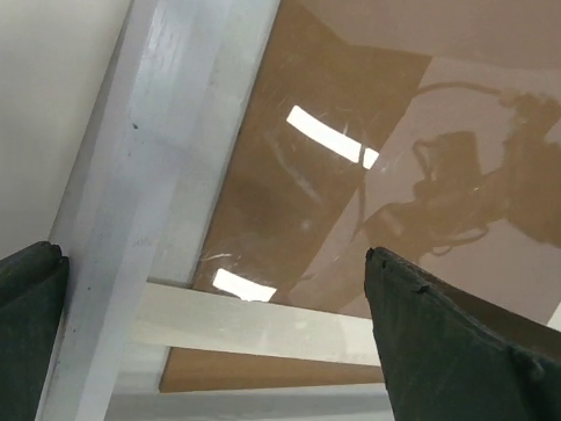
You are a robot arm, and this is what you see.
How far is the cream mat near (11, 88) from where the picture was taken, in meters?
The camera is 0.133 meters from the cream mat near (11, 88).
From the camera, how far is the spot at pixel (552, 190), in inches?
Somewhere near 10.9 inches.
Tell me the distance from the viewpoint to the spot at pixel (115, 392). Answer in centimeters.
Roughly 18.8 centimeters from the viewpoint.
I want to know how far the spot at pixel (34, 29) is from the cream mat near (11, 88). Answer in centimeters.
They're about 1.8 centimeters apart.
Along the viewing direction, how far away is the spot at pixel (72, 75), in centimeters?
Close to 14.0 centimeters.
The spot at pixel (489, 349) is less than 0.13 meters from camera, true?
Yes
